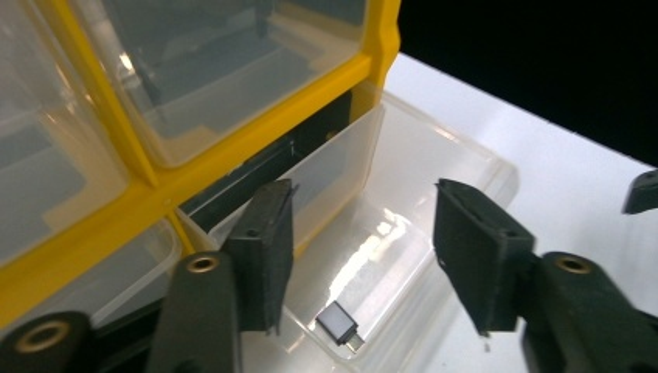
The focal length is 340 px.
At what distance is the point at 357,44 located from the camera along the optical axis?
0.17 m

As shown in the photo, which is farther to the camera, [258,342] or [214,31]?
[258,342]

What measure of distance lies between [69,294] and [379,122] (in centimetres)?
15.2

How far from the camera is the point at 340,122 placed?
21.5 centimetres

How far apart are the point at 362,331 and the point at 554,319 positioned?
158mm

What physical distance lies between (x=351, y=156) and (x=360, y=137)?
0.040 ft

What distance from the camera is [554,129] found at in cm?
33.4

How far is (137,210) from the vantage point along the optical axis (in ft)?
0.35

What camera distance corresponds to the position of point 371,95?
0.603ft

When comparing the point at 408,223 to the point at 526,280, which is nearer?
the point at 526,280

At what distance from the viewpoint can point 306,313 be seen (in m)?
0.21

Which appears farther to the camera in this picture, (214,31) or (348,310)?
(348,310)

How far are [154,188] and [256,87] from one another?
5.2 centimetres

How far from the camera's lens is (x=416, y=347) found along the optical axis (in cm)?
19.8

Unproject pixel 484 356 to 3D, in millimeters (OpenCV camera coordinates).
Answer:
(92, 100, 197)

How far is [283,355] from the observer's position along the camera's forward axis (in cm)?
19.0

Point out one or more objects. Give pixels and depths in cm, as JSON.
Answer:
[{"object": "small grey adapter", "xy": [339, 322], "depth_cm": 17.4}]

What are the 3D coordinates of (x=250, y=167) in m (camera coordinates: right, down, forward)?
(-0.054, -0.013, 0.230)
